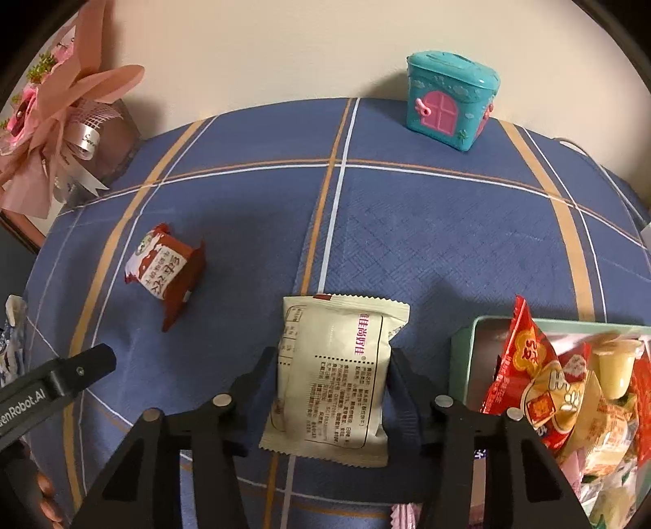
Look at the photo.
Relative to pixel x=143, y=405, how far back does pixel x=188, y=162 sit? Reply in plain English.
Just about 105 mm.
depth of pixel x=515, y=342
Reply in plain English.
Estimated at 82 mm.
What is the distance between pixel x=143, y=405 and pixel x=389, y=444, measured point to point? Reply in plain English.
roughly 160 mm
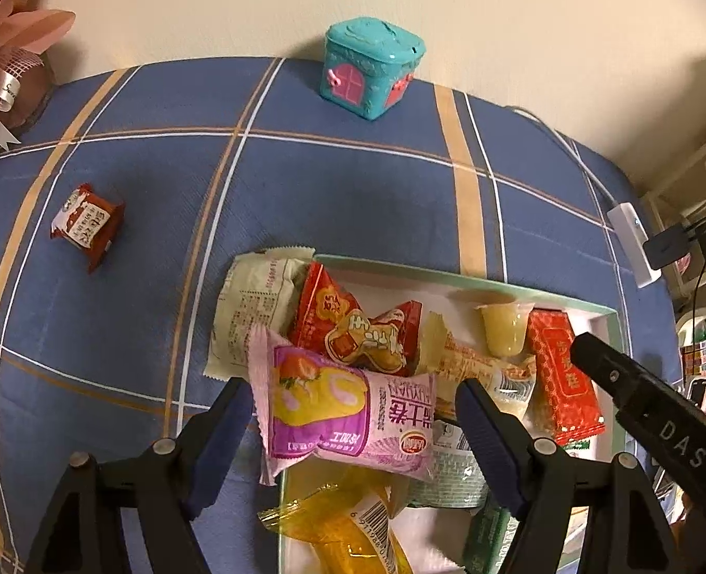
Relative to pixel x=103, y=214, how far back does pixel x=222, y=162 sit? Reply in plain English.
Just about 58 mm.
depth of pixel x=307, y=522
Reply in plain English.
Estimated at 131 mm.
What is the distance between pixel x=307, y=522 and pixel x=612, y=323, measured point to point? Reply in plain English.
roughly 313 mm
